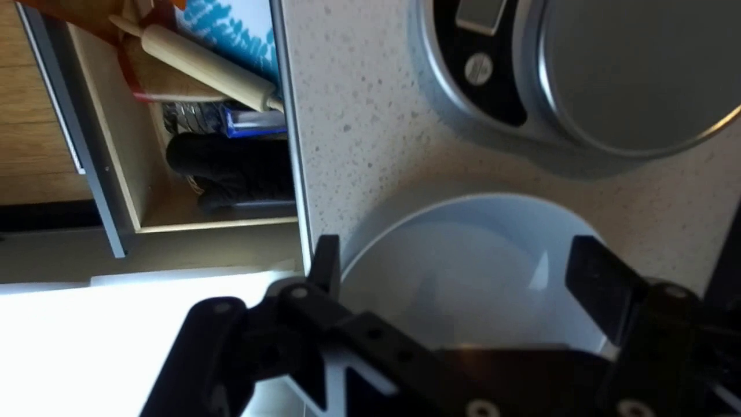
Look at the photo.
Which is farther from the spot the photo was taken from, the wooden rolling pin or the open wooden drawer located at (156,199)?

open wooden drawer

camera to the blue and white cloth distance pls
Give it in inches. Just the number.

30.3

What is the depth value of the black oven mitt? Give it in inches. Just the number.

34.2

